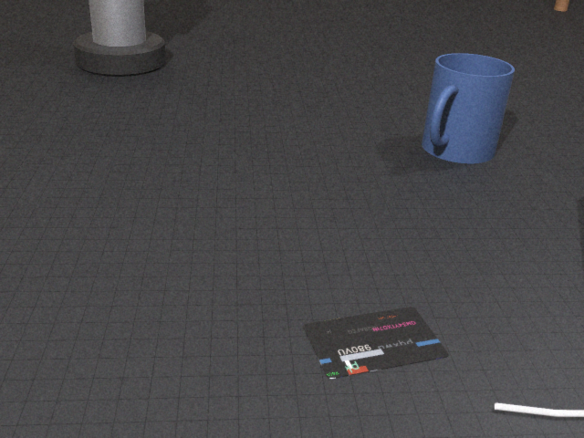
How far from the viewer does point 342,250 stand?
52.7cm

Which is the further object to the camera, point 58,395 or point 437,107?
point 437,107

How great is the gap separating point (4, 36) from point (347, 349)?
0.862m

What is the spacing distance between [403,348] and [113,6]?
0.644 metres

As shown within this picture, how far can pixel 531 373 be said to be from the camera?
41.3 cm

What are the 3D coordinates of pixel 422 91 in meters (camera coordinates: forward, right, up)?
(0.887, 0.181, 0.177)

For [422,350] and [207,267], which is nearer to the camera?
[422,350]

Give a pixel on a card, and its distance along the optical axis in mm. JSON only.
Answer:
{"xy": [373, 341], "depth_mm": 430}

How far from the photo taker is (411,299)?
474 millimetres

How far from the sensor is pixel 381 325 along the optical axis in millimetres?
446

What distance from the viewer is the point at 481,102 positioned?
0.653 metres

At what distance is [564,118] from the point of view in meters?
0.825

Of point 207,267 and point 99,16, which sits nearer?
point 207,267

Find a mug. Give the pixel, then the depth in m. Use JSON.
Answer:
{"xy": [466, 107], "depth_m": 0.657}

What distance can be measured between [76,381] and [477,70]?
0.540m

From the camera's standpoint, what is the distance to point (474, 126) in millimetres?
666

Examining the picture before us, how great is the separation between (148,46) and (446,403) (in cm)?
67.5

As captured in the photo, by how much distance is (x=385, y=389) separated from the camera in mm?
394

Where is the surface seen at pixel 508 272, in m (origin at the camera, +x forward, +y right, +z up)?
(0.512, 0.174, -0.043)
